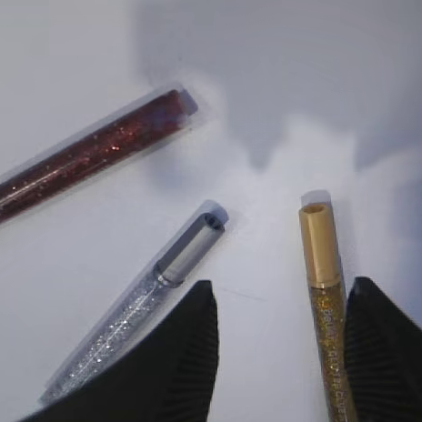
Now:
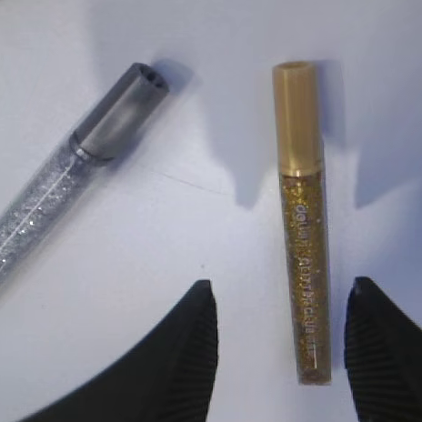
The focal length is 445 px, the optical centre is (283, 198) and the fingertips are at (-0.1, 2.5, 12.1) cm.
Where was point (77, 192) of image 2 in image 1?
[157, 307]
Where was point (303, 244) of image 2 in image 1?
[330, 339]
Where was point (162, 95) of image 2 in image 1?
[219, 234]
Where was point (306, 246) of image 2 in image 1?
[333, 341]
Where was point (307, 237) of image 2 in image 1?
[334, 334]
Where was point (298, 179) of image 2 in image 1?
[323, 290]
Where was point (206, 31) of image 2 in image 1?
[251, 188]
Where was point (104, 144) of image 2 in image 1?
[178, 272]
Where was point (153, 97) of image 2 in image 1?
[213, 237]
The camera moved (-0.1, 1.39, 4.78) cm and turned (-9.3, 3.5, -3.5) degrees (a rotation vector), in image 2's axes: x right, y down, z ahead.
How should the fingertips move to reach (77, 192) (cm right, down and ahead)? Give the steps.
In image 1: (157, 307)
Lens distortion: small
Corrected for the turn = (157, 307) rotated by (9.3, -3.5, 3.5) degrees = (126, 226)
Parallax in x = 126 - 77 = 49 px
Pixels from centre = 126 - 283 = -157 px
Depth = (focal length * move right - pixels from centre * move ahead) / parallax = (445 * (-0.1) - (-157) * 4.78) / 49 = (-44.5 - (-750.46)) / 49 = 705.96 / 49 = 14.4 cm
Right of the camera = (x - centre x) * depth / focal length = (77 - 283) * 14.4 / 445 = -6.7 cm
Down from the camera = (y - centre y) * depth / focal length = (192 - 198) * 14.4 / 445 = -0.2 cm
Offset = (right, down, depth) - fingertips = (-6.7, -0.2, 14.4) - (-0.1, 2.5, 12.1) = (-6.6, -2.7, 2.3) cm
Between the fingers? no
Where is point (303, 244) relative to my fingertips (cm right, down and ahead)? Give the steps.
In image 1: (330, 339)
Lens distortion: small
Corrected for the turn = (330, 339) rotated by (9.3, -3.5, 3.5) degrees = (295, 264)
Parallax in y = 264 - 244 = 20 px
Pixels from centre = 264 - 198 = 66 px
Depth = (focal length * move down - pixels from centre * move ahead) / parallax = (445 * 1.39 - 66 * 4.78) / 20 = (618.55 - 315.48) / 20 = 303.07 / 20 = 15.2 cm
Right of the camera = (x - centre x) * depth / focal length = (303 - 283) * 15.2 / 445 = 0.7 cm
Down from the camera = (y - centre y) * depth / focal length = (244 - 198) * 15.2 / 445 = 1.6 cm
Offset = (right, down, depth) - fingertips = (0.7, 1.6, 15.2) - (-0.1, 2.5, 12.1) = (0.8, -0.9, 3.1) cm
Between the fingers? no
